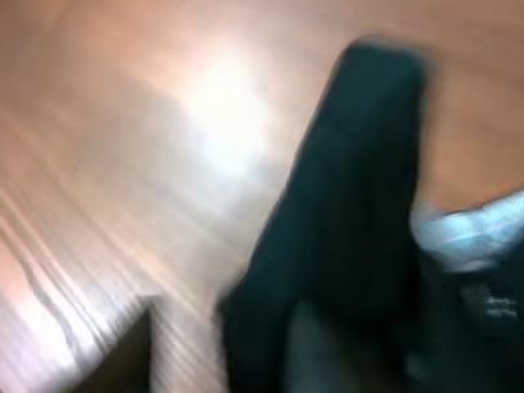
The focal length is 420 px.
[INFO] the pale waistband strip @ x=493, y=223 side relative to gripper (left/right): right
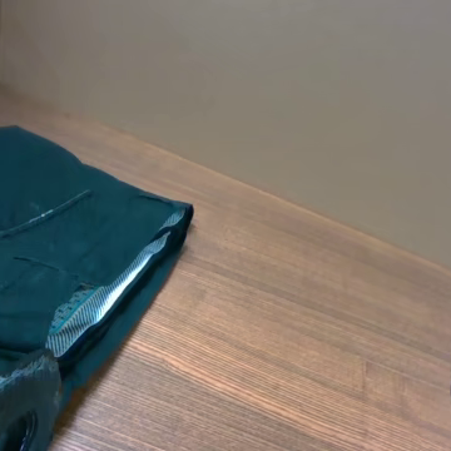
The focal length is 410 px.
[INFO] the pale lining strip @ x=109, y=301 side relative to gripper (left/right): left
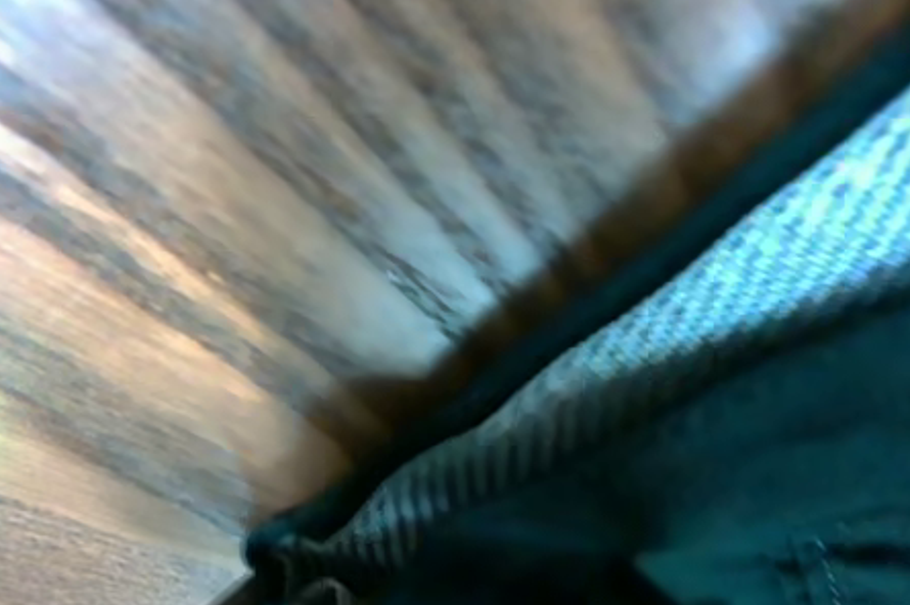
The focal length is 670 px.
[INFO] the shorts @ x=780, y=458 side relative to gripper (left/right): right
